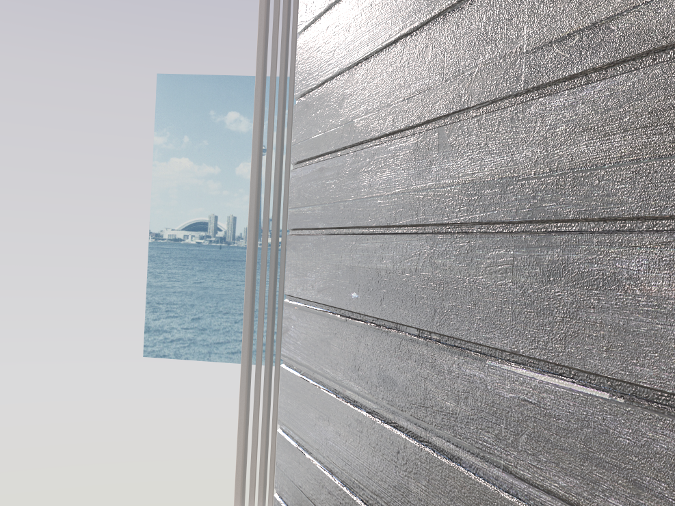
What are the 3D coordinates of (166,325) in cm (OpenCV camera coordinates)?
(-884, 376, 3131)

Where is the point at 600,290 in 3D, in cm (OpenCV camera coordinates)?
(21, 3, 49)

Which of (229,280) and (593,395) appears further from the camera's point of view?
(229,280)

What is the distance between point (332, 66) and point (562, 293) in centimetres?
63

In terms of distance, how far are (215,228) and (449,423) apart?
31.1m

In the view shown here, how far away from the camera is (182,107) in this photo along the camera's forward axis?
3127 centimetres

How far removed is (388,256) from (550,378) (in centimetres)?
32

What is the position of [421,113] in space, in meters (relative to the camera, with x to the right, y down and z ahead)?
(0.10, -0.17, 0.75)

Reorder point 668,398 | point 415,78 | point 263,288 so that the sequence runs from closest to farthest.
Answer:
point 668,398, point 415,78, point 263,288

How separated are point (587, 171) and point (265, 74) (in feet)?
4.22

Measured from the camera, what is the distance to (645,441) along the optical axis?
0.45 metres

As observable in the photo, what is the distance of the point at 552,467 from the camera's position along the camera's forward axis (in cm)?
53

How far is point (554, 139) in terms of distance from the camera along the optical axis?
543 mm

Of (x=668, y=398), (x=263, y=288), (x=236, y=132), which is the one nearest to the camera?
(x=668, y=398)

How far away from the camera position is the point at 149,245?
103 ft

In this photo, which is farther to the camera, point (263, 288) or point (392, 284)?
point (263, 288)

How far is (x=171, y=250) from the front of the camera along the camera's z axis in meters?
31.3

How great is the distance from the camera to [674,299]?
43 centimetres

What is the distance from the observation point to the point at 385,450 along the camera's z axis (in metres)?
0.79

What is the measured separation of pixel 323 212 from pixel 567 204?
536 millimetres

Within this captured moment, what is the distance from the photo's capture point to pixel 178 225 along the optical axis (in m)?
31.3

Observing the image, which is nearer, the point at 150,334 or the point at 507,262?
the point at 507,262

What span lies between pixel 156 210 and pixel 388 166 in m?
32.1
